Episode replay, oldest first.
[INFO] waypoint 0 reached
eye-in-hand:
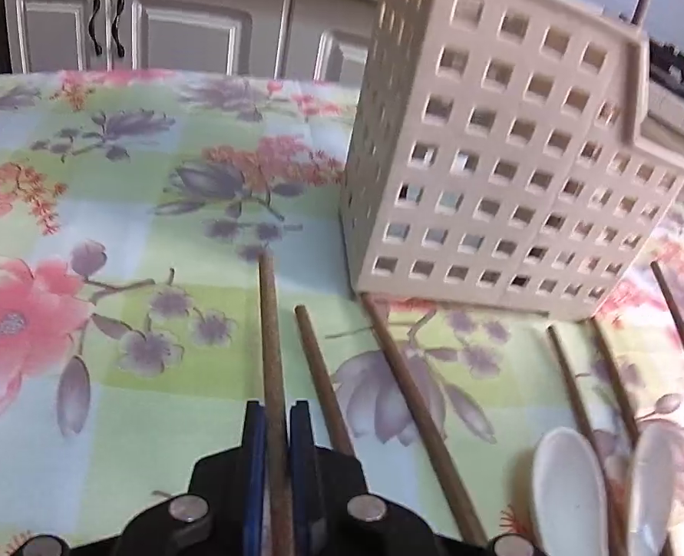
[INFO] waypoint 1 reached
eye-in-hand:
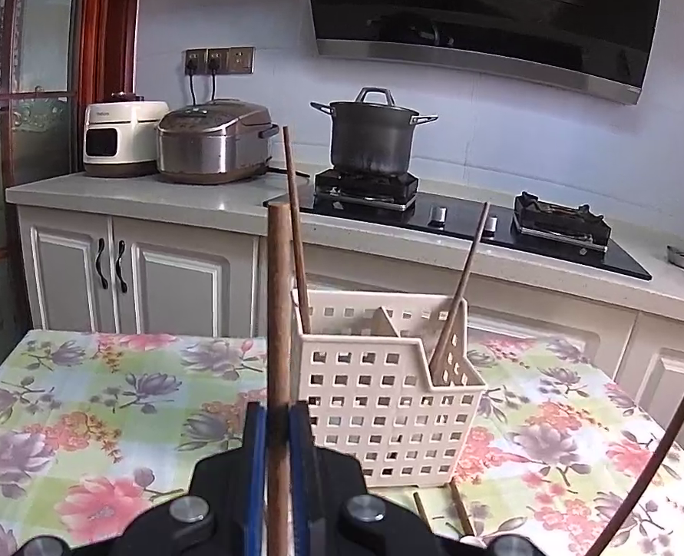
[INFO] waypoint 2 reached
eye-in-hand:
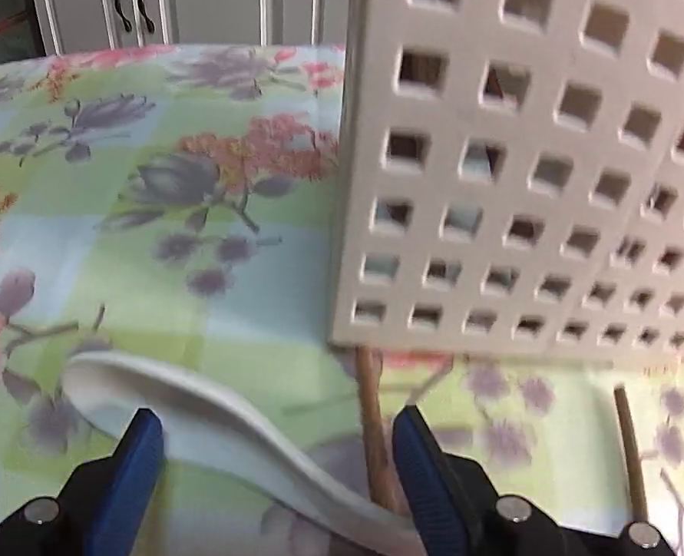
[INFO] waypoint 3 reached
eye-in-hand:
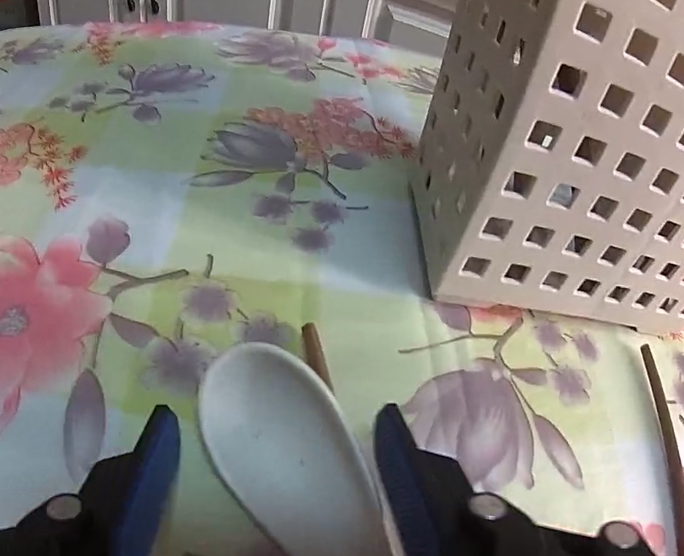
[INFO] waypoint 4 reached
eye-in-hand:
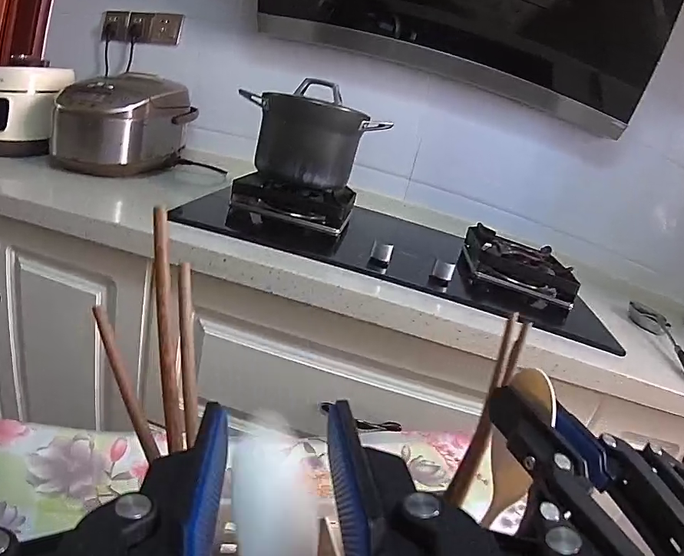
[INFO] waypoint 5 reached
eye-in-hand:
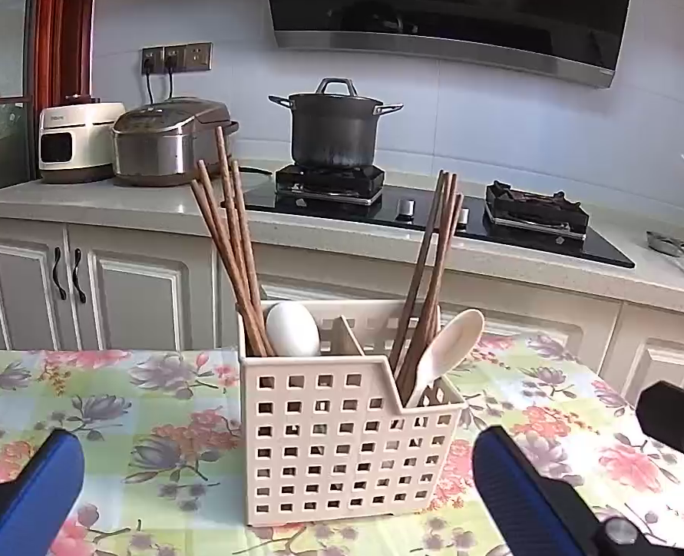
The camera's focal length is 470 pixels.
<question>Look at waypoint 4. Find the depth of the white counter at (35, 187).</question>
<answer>0.732 m</answer>
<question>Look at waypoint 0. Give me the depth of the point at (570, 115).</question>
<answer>0.155 m</answer>
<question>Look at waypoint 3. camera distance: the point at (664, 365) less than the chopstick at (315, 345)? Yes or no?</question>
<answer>no</answer>
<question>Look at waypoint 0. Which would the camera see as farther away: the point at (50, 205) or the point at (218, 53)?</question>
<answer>the point at (218, 53)</answer>
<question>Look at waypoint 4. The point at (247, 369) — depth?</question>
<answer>0.720 m</answer>
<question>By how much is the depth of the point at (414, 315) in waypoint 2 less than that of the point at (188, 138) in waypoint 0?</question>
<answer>0.154 m</answer>
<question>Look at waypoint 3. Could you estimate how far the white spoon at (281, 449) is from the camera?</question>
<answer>0.124 m</answer>
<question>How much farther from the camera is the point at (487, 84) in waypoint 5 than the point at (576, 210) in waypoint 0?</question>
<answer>1.004 m</answer>
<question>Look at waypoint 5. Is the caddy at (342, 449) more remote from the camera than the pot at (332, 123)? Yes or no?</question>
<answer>no</answer>
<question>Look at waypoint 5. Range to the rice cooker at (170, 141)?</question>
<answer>1.045 m</answer>
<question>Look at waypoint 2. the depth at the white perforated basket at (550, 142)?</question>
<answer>0.092 m</answer>
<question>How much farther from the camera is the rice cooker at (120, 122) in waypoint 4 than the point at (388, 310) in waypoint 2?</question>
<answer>0.692 m</answer>
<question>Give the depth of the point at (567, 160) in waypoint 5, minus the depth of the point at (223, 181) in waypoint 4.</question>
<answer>0.164 m</answer>
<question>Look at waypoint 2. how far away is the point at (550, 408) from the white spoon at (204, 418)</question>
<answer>0.113 m</answer>
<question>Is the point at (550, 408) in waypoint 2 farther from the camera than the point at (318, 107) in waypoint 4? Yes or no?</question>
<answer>no</answer>
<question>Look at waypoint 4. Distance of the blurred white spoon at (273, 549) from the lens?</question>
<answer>0.108 m</answer>
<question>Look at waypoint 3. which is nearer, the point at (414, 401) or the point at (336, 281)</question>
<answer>the point at (414, 401)</answer>
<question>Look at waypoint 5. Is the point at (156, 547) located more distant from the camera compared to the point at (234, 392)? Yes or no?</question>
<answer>no</answer>
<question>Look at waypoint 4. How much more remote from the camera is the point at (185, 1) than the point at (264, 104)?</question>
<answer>0.248 m</answer>
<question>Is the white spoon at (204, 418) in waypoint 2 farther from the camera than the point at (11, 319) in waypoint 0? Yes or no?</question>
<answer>no</answer>
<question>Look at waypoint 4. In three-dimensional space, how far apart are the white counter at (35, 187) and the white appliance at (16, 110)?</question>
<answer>0.302 m</answer>
